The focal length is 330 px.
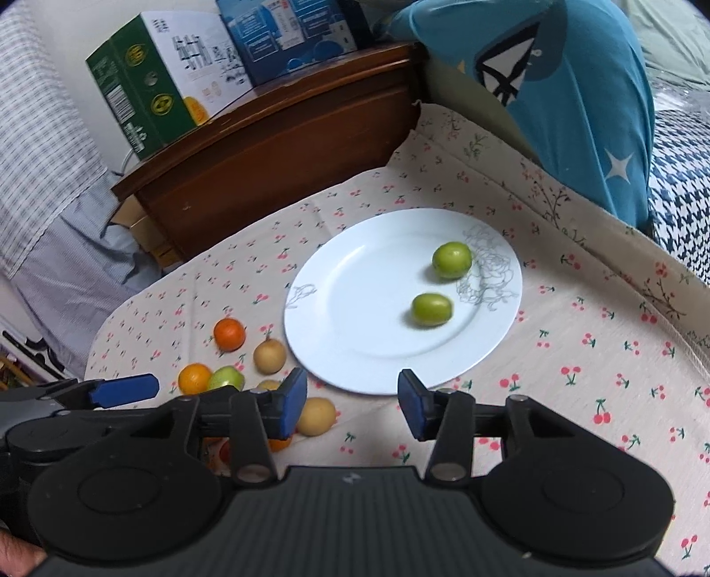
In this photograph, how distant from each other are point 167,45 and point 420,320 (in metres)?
0.47

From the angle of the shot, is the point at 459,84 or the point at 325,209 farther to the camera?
the point at 325,209

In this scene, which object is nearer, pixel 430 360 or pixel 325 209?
pixel 430 360

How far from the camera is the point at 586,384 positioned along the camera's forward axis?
17.2 centimetres

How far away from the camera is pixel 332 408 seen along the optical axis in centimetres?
21.7

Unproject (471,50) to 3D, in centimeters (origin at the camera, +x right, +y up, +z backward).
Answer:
(11.1, 22.8, -22.7)

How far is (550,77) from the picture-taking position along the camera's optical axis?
0.495 feet

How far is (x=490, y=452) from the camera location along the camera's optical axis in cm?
17.1

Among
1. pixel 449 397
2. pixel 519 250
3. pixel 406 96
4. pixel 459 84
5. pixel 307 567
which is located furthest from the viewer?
pixel 406 96

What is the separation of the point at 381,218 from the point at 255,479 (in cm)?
32.0

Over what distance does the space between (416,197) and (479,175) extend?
3.65 inches

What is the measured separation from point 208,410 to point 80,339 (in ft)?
2.52

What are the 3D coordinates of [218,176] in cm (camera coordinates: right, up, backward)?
(-19.3, 17.7, -43.2)

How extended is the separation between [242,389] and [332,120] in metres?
0.35

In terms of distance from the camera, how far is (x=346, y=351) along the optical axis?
25.4 cm

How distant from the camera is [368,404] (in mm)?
224

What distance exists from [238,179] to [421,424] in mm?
446

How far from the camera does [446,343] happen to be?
0.23m

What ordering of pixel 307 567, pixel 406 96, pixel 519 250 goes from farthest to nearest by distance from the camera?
1. pixel 406 96
2. pixel 519 250
3. pixel 307 567

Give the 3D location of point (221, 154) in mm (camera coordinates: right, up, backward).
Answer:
(-183, 202, -408)

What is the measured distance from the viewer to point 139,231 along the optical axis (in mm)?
591

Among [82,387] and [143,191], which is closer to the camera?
[82,387]

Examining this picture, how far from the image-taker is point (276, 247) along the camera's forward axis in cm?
40.0
